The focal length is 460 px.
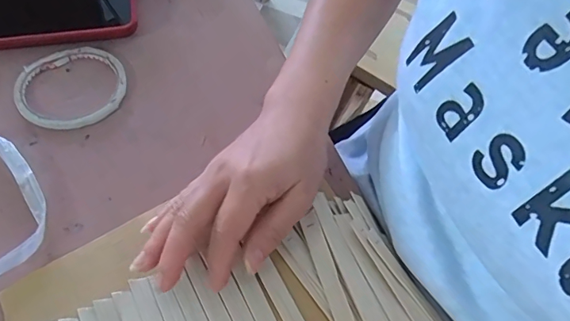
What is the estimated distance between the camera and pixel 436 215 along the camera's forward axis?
0.298 metres

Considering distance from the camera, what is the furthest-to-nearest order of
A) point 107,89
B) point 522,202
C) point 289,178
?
point 107,89, point 289,178, point 522,202

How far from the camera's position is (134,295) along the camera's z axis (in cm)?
29.9

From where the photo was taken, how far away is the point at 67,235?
12.61 inches

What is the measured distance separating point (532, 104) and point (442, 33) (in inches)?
2.38

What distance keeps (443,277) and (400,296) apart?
33 mm

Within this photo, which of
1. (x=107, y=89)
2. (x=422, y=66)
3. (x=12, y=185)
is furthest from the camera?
(x=107, y=89)

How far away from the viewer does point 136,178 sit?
351mm

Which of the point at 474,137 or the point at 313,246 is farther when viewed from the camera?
the point at 313,246

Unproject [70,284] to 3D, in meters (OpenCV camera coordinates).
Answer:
(-0.148, 0.086, 0.303)

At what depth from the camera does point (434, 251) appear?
29.5cm

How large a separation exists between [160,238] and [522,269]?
0.199m

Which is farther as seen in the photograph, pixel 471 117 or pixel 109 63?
pixel 109 63

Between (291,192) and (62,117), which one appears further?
(62,117)

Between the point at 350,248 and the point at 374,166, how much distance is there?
7.1cm

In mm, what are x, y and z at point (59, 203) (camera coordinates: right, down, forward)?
(-168, 32, 327)

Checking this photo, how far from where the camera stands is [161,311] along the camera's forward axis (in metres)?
0.298

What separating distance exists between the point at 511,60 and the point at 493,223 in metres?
0.077

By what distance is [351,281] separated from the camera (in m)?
0.314

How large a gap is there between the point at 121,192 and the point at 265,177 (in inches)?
4.99

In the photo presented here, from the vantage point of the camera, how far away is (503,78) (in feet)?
0.733

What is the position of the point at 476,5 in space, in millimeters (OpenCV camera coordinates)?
(90, -74, 236)

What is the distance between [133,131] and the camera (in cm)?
37.4
